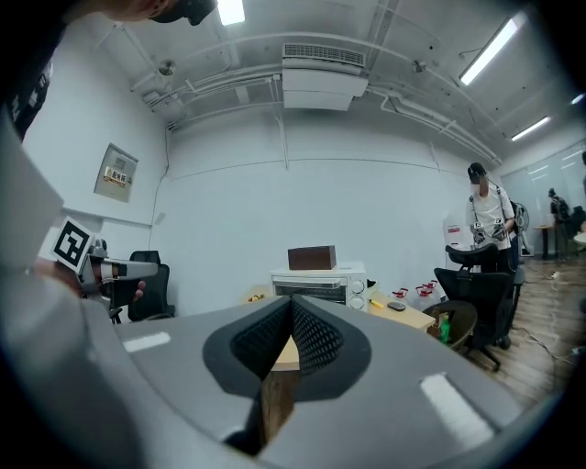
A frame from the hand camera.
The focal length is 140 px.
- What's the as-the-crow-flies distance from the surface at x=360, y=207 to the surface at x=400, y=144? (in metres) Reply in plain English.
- Straight-line distance, the surface at x=360, y=207 to the surface at x=400, y=144: 1.398 m.
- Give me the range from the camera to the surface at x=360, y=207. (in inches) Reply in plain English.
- The surface at x=360, y=207 appears at a camera distance of 58.9 in.
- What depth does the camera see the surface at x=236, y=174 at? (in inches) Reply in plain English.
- The range from the camera to the surface at x=236, y=174 is 60.6 in.
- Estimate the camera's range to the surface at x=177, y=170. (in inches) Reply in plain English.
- From where the picture was taken, the surface at x=177, y=170 is about 61.3 in away.
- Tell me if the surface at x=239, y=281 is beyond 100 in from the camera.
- No.
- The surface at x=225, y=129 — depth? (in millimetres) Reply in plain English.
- The surface at x=225, y=129 sits 1602 mm from the camera.
